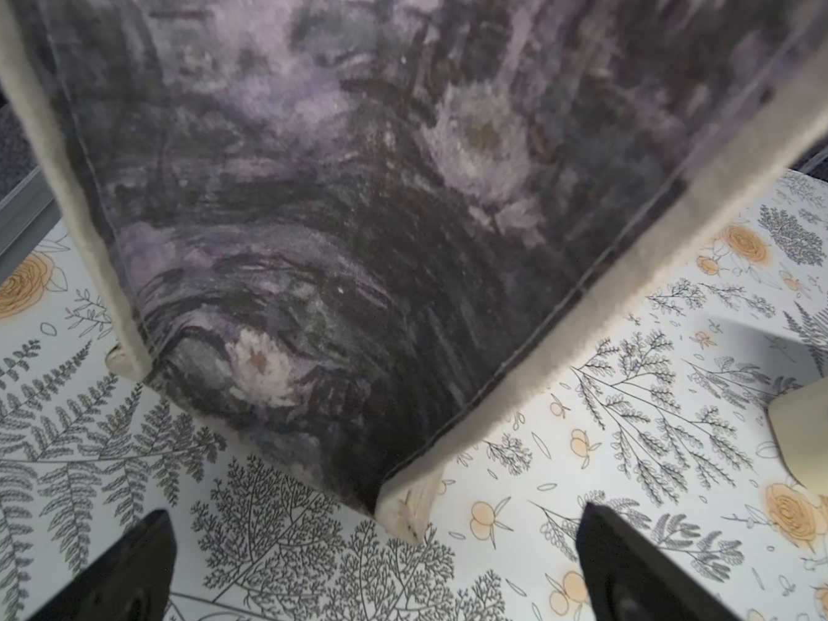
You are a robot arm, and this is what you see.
how should u move the fingers to reach the cream tote bag at (352,178) (side, height, depth)
A) left: 0.6 centimetres, up: 5.9 centimetres, forward: 6.7 centimetres
B) left: 0.6 centimetres, down: 5.9 centimetres, forward: 6.7 centimetres
Answer:
A)
